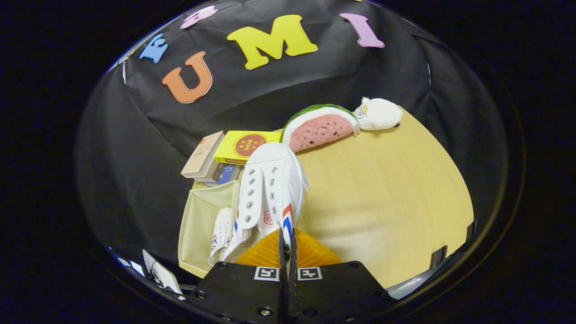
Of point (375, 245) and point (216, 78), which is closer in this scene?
point (375, 245)

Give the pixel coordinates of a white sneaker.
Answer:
[270,189]

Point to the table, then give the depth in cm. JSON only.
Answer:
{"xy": [387, 198], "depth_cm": 33.1}

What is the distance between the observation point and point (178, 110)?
0.61m

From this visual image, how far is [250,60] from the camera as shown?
48.3 cm

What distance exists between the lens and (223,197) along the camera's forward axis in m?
0.38

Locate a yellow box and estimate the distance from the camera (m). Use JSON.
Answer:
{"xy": [240, 146], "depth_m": 0.553}

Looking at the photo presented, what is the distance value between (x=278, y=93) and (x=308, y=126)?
329 mm

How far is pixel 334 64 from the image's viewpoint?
19.95 inches

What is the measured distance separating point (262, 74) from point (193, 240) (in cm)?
80.1

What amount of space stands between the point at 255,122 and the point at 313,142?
0.41 meters

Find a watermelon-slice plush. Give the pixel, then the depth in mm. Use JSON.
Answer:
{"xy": [320, 128], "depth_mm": 475}

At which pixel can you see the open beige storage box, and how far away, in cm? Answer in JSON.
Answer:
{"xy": [200, 221], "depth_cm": 34.8}

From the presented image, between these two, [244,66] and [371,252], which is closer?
[371,252]

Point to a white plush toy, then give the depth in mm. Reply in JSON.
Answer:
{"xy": [379, 113], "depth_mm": 428}

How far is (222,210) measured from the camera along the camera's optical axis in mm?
418

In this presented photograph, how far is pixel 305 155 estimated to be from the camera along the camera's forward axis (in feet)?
1.80

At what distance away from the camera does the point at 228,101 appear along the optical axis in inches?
25.17

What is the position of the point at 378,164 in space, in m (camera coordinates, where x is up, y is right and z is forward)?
(0.000, 0.283, 0.419)

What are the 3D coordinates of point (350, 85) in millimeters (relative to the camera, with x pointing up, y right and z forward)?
(472, 303, 598)

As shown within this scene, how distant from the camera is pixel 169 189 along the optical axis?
0.69 metres

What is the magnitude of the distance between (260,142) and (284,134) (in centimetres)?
11.5

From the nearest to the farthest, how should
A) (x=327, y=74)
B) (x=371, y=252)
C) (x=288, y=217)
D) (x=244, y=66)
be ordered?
(x=288, y=217) < (x=371, y=252) < (x=244, y=66) < (x=327, y=74)
